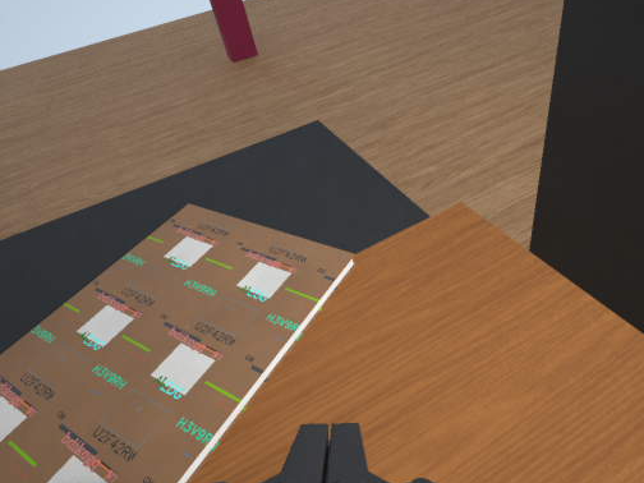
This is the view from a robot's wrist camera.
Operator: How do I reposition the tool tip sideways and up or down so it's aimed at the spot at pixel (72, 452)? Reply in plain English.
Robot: The lateral and vertical move bringing the gripper in line with the spot at pixel (72, 452) is 13.7 cm left and 5.9 cm down.
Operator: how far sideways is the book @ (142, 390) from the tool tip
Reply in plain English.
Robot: The side offset from the fingertips to the book @ (142, 390) works out to 11.2 cm left.
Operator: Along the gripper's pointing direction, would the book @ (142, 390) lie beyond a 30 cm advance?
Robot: Nope.
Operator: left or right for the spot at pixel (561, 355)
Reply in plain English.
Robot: The side of the gripper that the spot at pixel (561, 355) is on is the right.
